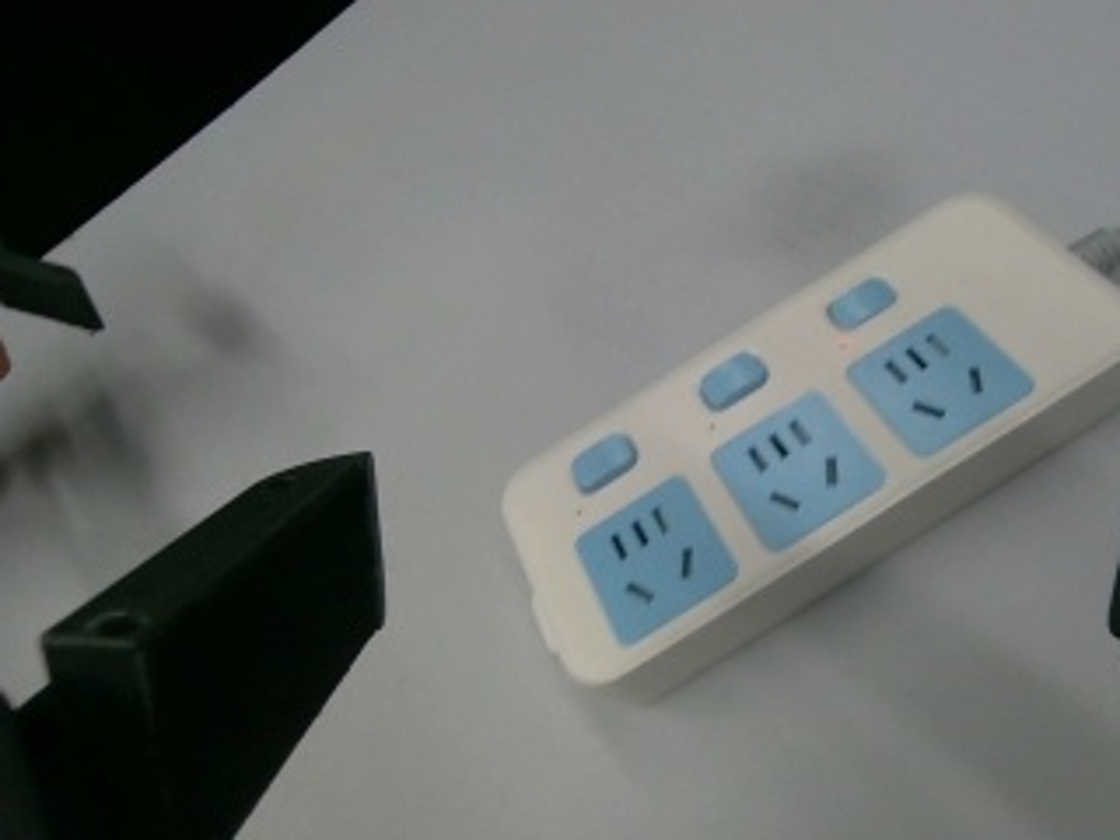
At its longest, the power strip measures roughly 16.6 cm.
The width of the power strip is 7.2 cm.
